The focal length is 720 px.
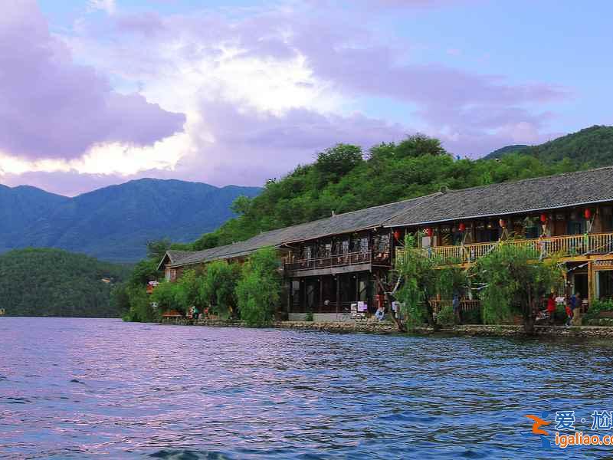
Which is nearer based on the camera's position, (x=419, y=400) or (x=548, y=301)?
(x=419, y=400)

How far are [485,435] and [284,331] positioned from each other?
31683 millimetres

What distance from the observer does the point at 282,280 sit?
52.3 meters

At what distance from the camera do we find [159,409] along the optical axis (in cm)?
1114

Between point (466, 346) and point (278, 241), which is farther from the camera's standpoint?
point (278, 241)

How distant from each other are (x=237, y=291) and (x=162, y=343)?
21666mm

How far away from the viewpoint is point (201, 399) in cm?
1232

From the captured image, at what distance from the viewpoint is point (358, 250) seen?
46.7 metres

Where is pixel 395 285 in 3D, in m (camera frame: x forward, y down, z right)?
(35.23, 2.70, 4.33)

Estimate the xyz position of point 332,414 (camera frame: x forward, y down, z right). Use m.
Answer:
(10.71, 2.73, 0.38)

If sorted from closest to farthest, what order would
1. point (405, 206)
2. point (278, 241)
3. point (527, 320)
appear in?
point (527, 320), point (405, 206), point (278, 241)

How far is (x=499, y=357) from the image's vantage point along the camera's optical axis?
1930 centimetres

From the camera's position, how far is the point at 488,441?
8794 mm

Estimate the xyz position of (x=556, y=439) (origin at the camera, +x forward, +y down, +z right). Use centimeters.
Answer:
(896, 258, 308)

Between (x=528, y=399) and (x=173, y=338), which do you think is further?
(x=173, y=338)

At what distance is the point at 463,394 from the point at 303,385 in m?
3.19

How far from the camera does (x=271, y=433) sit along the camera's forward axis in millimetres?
9330

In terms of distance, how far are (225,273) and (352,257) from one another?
12.8 m

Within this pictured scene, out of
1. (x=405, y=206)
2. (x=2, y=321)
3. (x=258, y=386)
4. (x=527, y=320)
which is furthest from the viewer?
(x=2, y=321)

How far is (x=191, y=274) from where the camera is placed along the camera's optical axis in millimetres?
60417

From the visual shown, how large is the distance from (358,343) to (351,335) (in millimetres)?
6411

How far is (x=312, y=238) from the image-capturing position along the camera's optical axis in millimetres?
49512

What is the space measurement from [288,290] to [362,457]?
152 feet
